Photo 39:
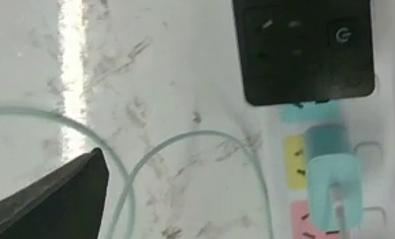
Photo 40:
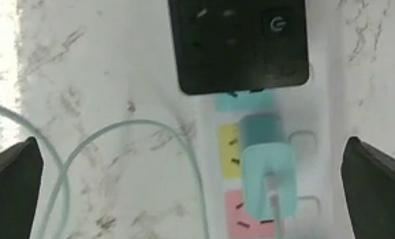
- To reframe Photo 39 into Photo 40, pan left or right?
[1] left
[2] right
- 2
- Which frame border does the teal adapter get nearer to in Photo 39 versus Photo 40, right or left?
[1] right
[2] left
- 1
